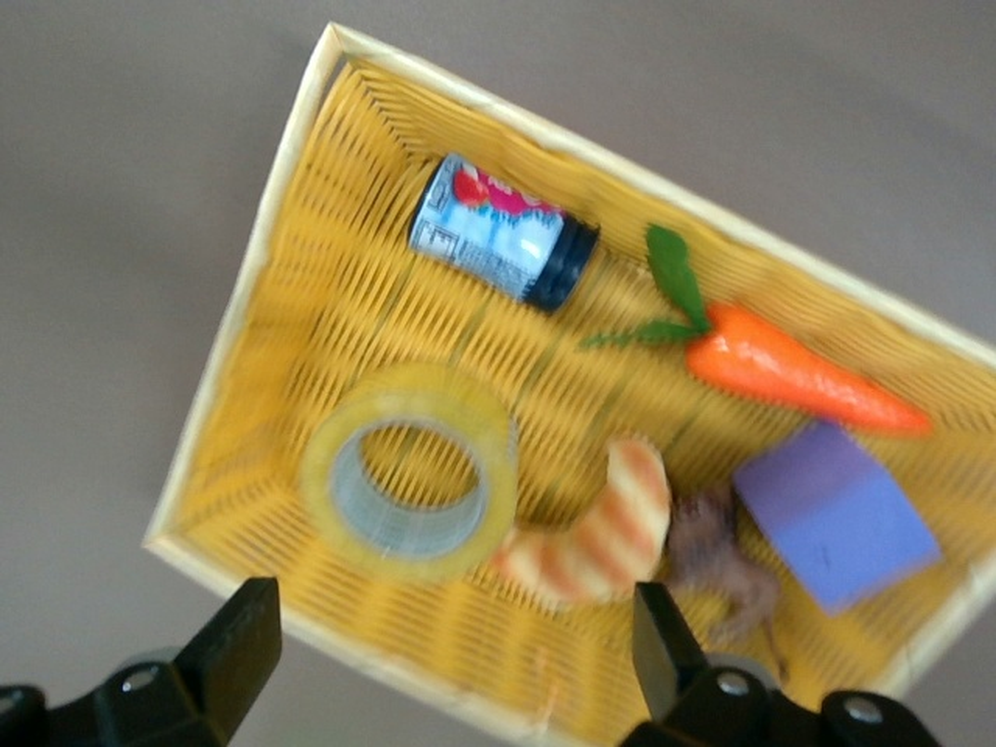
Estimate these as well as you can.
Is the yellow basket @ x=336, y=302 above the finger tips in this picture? yes
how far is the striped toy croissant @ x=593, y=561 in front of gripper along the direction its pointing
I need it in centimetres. 16.7cm
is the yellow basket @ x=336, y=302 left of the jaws yes
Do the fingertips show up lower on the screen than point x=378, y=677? no
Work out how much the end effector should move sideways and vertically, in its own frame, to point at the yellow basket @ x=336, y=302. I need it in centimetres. 7.8cm to the left; 8.0cm up
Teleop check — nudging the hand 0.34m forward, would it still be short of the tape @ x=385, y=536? no
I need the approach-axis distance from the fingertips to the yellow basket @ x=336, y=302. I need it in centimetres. 17.8cm
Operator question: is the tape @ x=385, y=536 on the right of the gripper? no
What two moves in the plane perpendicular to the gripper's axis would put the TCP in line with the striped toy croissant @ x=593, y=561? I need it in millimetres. 64mm to the right; 64mm down
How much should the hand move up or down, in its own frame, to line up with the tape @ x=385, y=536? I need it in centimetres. 4.8cm down
